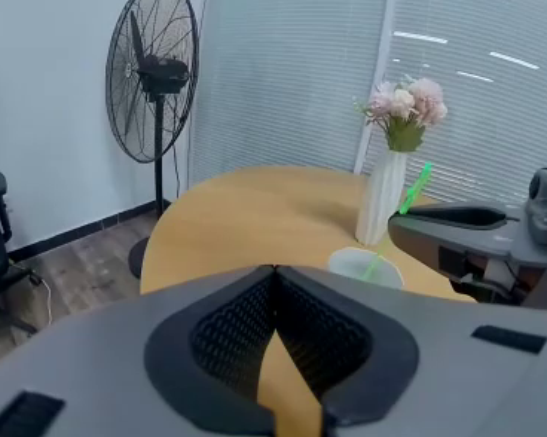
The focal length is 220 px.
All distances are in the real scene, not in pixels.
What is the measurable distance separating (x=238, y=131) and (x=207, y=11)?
0.823 meters

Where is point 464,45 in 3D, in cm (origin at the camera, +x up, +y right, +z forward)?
(63.8, 78.7, 54.9)

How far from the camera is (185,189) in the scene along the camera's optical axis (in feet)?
5.440

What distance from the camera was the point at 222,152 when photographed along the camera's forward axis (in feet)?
4.408

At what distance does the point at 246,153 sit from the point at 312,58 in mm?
647

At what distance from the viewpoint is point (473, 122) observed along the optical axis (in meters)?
0.676

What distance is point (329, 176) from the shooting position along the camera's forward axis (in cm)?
86.8

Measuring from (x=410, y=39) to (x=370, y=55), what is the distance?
0.623ft

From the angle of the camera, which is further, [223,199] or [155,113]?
[155,113]

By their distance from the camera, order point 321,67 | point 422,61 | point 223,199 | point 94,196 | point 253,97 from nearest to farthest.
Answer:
1. point 223,199
2. point 422,61
3. point 321,67
4. point 253,97
5. point 94,196

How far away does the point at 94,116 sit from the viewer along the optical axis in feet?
3.370

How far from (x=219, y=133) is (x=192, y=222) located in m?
1.004

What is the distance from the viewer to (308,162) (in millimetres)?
1102

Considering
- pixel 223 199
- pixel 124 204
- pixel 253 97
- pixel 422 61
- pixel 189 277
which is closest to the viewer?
pixel 189 277

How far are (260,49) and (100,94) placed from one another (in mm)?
979

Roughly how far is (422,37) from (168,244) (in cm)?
112.9

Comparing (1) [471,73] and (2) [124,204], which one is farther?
(2) [124,204]

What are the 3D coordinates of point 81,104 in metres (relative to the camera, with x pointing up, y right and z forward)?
(0.557, -1.094, 0.923)

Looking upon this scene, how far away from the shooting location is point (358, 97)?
33.50 inches

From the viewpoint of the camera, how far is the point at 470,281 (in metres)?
0.112

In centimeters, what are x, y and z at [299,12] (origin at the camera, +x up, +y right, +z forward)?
(97.0, 12.3, 77.6)

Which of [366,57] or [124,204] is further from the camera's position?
[124,204]

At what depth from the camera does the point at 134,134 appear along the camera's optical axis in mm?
948
